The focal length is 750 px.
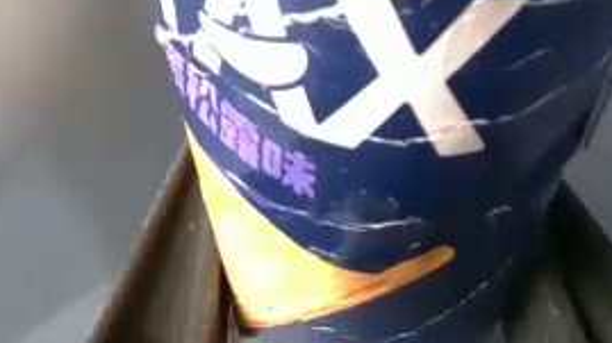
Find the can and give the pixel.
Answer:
(367,32)

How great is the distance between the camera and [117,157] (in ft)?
0.791

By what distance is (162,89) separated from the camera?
26.4 cm

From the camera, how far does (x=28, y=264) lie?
8.37 inches

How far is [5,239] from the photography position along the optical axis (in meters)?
0.218

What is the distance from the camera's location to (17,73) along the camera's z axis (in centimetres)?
26.3

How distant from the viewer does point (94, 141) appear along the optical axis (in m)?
0.245
